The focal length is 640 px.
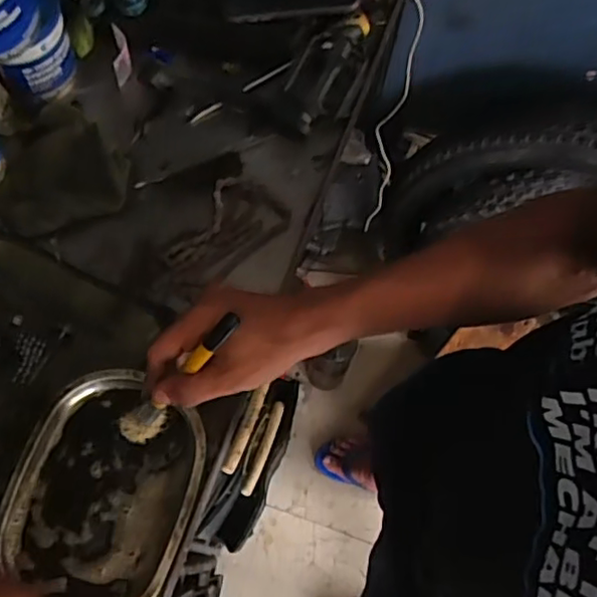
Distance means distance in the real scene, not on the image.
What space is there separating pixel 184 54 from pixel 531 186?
2.179 ft

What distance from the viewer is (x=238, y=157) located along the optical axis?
71.0 cm

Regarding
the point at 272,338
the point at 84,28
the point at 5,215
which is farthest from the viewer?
the point at 84,28

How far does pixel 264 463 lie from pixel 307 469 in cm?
54.8

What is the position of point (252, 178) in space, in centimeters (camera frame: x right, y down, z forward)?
(-5.0, -12.8, 69.5)

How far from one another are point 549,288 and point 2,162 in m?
0.570

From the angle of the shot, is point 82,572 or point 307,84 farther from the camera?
point 307,84

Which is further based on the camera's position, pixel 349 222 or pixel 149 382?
pixel 349 222

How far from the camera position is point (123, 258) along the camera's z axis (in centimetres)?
67.1

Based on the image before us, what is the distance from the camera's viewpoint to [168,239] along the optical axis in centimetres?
68.6

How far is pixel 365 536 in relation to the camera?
4.495 ft

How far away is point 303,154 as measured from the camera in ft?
2.370

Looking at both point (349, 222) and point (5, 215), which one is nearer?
point (5, 215)

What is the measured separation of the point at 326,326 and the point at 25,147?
0.411 m

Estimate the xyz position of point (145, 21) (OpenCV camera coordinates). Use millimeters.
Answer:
(-173, -309, 734)

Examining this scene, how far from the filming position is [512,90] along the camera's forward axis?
1255 millimetres

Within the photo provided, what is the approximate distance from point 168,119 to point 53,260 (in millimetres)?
210

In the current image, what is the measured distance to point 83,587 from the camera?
52.5 centimetres

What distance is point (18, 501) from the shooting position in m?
0.545

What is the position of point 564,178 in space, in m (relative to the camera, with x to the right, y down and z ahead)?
(0.456, -0.203, 1.116)

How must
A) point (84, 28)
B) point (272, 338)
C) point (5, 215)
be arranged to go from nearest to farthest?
point (272, 338), point (5, 215), point (84, 28)

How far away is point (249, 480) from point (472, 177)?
67.7 cm

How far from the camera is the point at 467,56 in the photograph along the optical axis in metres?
1.183
